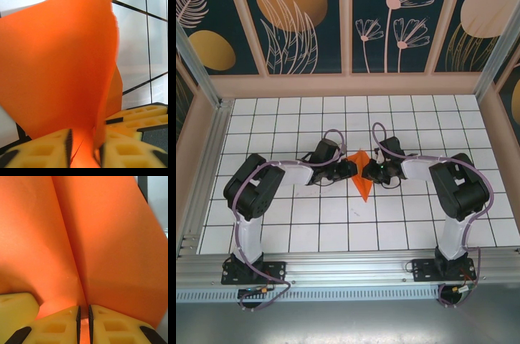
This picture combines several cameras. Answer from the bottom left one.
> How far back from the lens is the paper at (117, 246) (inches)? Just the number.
2.9
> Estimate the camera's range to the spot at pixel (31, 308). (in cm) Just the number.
8.8
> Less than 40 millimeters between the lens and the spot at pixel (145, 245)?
No
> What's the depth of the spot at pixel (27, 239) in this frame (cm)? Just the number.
9.1
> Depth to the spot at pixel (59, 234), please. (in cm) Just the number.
8.7
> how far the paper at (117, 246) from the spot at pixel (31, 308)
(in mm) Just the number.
66
